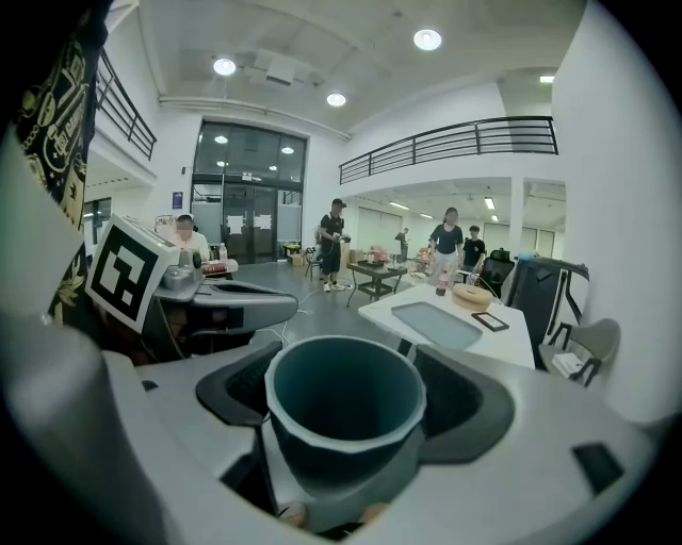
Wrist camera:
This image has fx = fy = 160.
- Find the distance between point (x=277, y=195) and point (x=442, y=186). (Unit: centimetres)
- roughly 476.6 cm
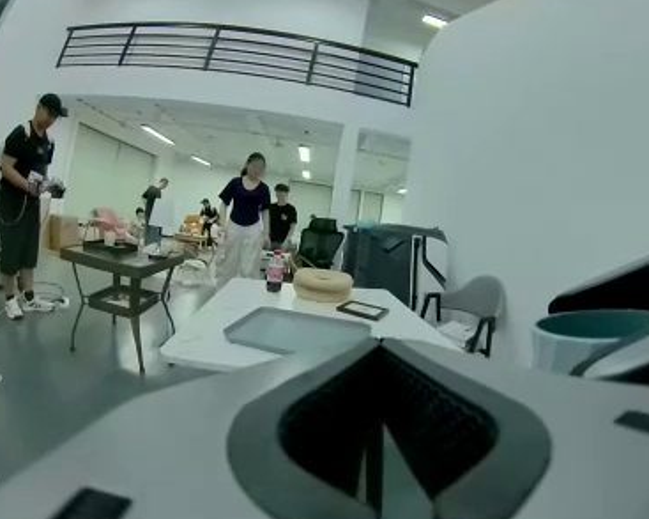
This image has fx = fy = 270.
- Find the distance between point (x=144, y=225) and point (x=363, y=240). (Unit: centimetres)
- roughly 580.5 cm
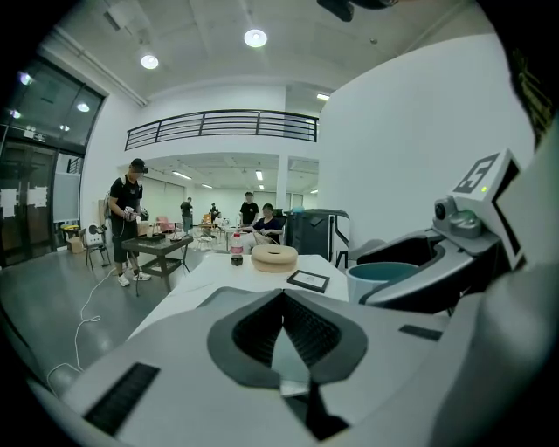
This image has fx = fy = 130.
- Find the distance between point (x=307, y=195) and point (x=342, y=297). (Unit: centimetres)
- roughly 521.4 cm
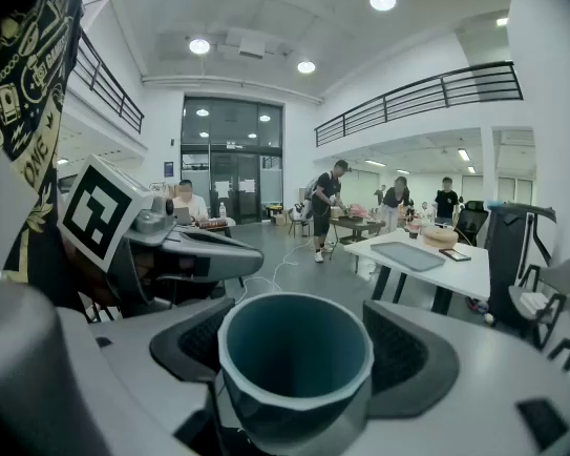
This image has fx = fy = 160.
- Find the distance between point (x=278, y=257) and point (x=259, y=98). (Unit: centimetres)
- roughly 546.2 cm
